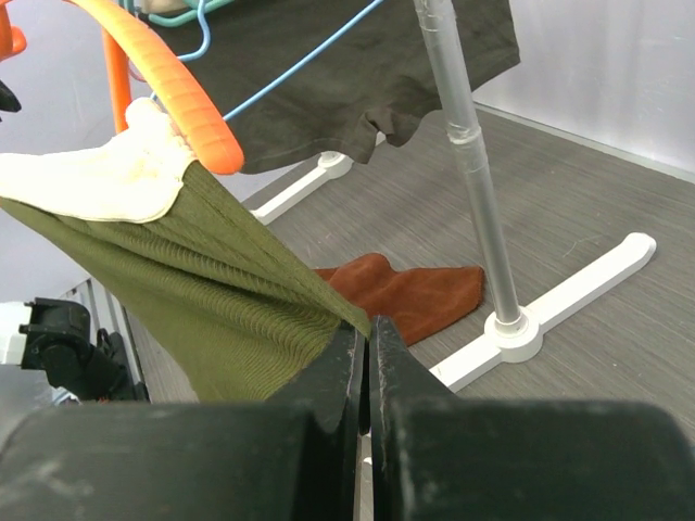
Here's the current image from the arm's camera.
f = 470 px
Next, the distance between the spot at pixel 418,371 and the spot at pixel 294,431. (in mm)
61 mm.
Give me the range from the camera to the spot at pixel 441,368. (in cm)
48.5 cm.
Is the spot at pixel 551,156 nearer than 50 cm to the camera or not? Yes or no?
No.
